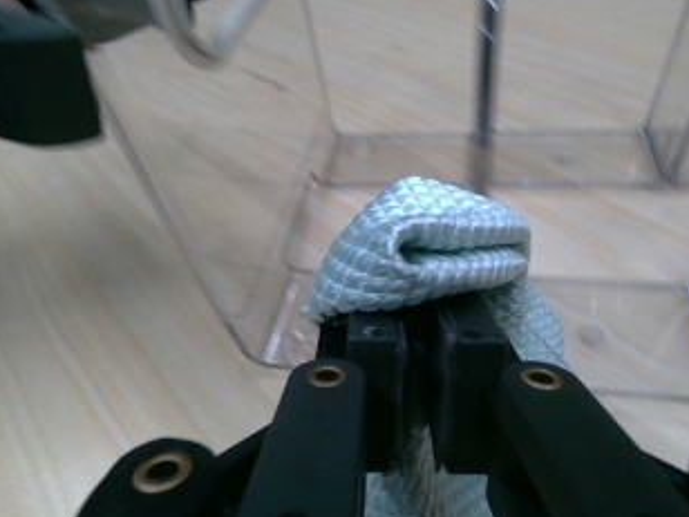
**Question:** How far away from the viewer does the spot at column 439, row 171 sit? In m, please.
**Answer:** 0.242

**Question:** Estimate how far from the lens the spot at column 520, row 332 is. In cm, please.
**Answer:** 10.0

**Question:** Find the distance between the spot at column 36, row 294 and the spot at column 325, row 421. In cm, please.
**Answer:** 22.2

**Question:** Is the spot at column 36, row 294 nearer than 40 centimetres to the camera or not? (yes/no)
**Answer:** yes

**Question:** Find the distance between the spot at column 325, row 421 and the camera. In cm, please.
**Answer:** 6.0

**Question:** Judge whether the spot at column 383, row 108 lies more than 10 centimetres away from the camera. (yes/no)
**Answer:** yes

